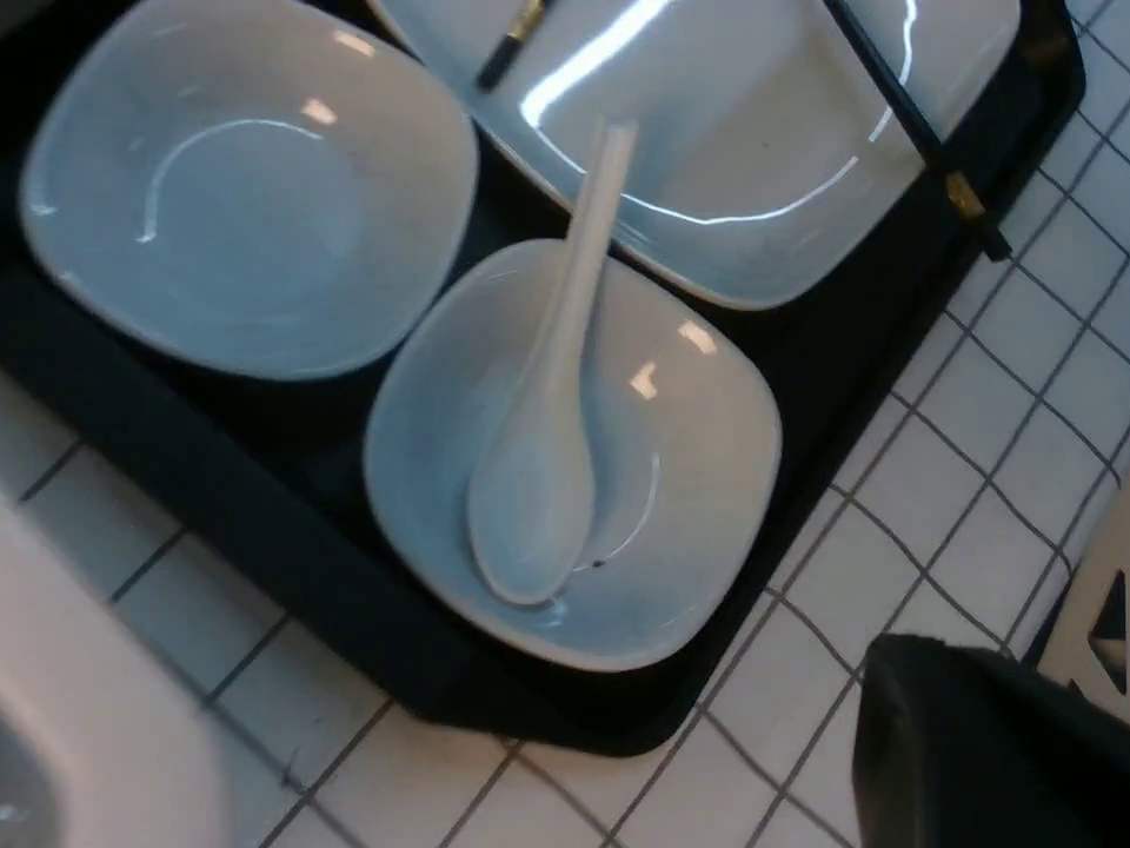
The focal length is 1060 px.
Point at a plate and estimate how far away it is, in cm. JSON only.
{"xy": [777, 163], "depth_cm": 42.0}
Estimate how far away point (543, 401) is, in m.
0.343
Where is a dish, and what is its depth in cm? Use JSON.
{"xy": [248, 178], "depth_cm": 35.1}
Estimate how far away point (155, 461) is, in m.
0.293
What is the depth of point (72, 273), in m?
0.299
